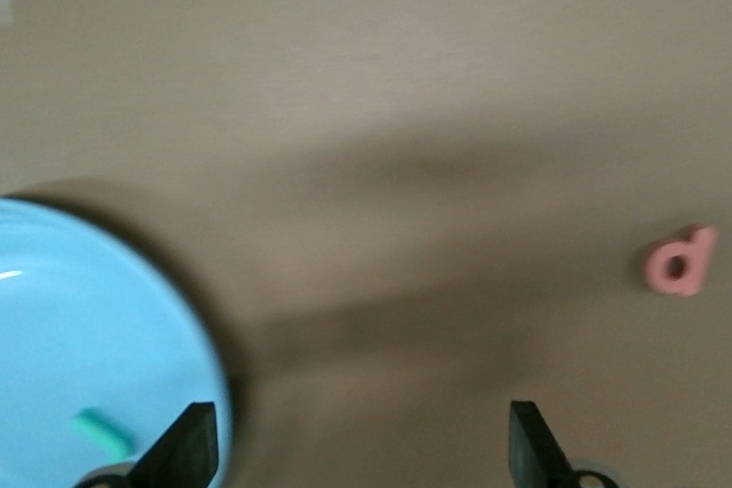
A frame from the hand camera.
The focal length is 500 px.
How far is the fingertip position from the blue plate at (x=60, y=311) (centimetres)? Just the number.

16.9

